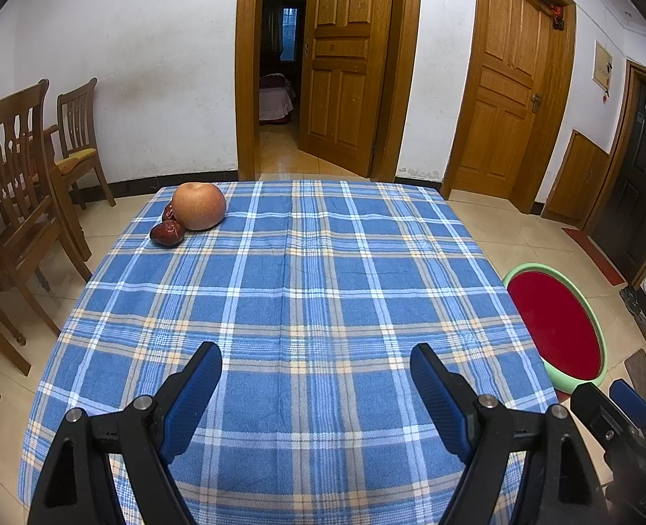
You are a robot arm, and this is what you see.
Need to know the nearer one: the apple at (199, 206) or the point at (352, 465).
It looks like the point at (352, 465) is nearer.
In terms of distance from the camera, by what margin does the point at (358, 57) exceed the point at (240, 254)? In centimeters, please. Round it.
About 113 cm.
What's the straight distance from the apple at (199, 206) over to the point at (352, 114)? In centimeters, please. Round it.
Around 176 cm, point to point.
